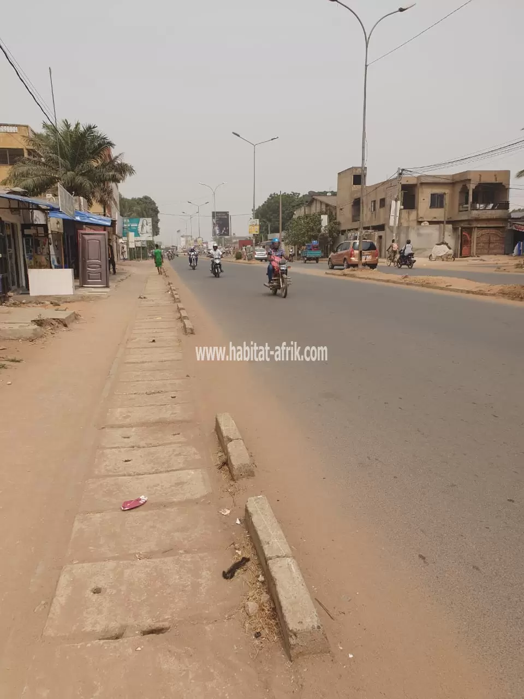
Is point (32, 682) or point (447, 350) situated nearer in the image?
point (32, 682)

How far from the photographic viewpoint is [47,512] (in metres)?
3.22

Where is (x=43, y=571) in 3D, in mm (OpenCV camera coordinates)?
(-1118, 1137, 2629)

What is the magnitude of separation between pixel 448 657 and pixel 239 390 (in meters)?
4.06

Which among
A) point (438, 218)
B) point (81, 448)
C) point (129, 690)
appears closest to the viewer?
point (129, 690)

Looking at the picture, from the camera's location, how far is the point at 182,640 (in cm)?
215

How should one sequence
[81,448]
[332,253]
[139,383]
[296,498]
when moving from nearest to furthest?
1. [296,498]
2. [81,448]
3. [139,383]
4. [332,253]

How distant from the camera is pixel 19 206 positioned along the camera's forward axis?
15.2 meters

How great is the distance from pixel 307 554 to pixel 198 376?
4022 mm

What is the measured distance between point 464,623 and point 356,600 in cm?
46

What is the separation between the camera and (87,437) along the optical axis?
4465mm

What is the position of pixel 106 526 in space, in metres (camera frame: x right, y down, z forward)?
(-0.92, 1.05, 3.04)

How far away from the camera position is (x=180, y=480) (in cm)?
363

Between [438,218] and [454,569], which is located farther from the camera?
[438,218]

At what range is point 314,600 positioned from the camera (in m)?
2.37

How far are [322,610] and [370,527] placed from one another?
778 mm

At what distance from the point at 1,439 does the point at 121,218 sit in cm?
5932

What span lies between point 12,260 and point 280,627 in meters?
16.1

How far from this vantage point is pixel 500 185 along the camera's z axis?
141 feet

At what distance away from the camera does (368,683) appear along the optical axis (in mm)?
1933

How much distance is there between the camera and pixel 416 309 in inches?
473

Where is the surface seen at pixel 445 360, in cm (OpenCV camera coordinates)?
(244, 15, 684)
